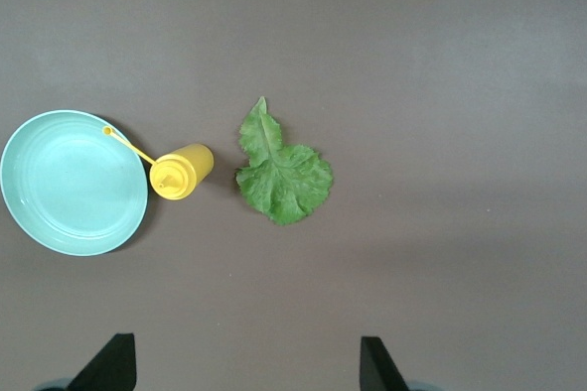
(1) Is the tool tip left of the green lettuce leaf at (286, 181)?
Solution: yes
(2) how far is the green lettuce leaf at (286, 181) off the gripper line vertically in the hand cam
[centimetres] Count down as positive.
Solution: -5.0
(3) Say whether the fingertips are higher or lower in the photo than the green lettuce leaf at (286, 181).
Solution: lower
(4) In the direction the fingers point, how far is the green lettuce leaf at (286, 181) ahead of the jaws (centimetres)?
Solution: 36.6
